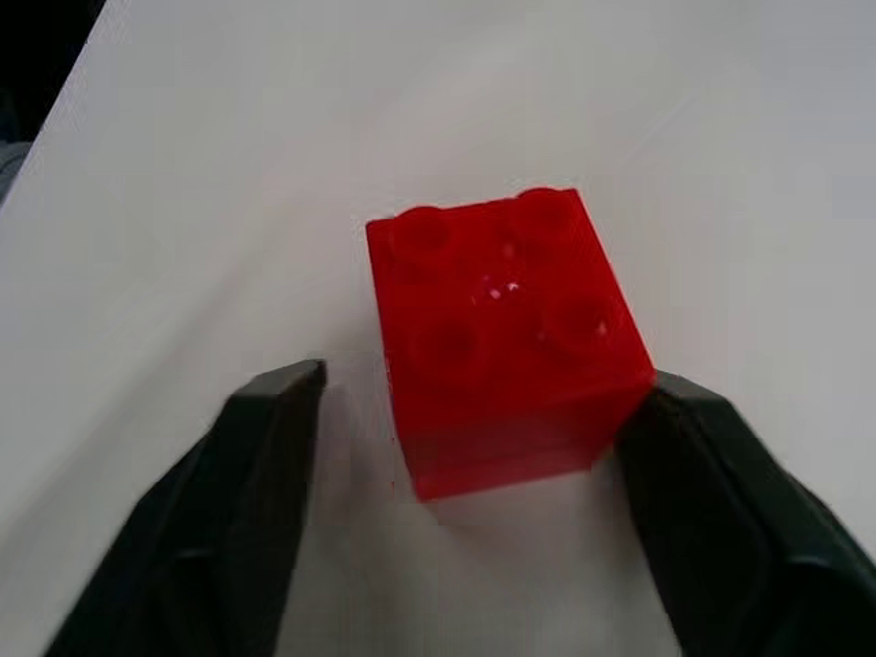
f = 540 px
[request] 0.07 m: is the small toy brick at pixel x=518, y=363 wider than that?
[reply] nope
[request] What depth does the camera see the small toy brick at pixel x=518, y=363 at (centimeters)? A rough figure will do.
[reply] It's 7 cm away.
